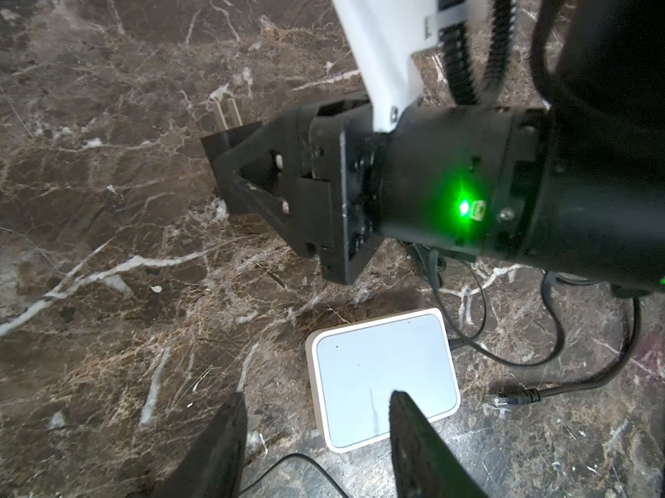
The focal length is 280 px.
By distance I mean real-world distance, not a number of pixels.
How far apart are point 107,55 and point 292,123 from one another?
0.198 m

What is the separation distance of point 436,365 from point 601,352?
0.701 feet

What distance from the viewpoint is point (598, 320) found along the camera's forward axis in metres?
0.298

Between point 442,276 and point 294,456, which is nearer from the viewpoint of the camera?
point 294,456

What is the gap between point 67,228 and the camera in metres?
0.170

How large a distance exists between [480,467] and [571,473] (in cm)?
9.3

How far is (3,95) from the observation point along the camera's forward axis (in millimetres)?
173

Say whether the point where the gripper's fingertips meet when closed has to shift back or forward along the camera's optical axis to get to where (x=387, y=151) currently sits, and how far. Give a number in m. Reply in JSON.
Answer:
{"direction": "forward", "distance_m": 0.020}

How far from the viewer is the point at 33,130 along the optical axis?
0.573ft

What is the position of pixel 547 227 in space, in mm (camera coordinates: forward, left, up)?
(97, -71, 7)

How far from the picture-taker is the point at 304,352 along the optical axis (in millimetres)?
201

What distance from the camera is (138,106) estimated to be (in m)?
0.199

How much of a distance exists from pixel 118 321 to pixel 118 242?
0.157ft

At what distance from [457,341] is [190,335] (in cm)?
21.0

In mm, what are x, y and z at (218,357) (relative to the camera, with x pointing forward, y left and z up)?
(183, 77, -68)

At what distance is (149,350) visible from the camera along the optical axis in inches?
6.74

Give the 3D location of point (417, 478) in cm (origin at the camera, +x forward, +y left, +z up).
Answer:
(7.3, -2.2, -5.5)

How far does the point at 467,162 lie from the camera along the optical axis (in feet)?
0.336

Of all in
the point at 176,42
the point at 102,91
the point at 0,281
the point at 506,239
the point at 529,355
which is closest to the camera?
the point at 506,239

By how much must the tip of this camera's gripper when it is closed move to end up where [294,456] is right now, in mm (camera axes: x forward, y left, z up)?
(86, 19, -75)

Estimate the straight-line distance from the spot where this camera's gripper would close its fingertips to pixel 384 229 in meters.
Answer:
0.074

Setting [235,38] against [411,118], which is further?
[235,38]

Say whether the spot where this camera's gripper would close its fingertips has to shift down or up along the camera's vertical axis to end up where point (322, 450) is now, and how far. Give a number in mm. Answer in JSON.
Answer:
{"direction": "down", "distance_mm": 79}

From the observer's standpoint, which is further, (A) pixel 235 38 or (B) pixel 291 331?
(A) pixel 235 38

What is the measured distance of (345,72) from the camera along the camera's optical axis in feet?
0.868

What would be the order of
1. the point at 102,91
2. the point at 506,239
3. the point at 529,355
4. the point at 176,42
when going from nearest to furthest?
the point at 506,239 → the point at 102,91 → the point at 176,42 → the point at 529,355

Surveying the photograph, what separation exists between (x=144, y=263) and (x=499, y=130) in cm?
20.6
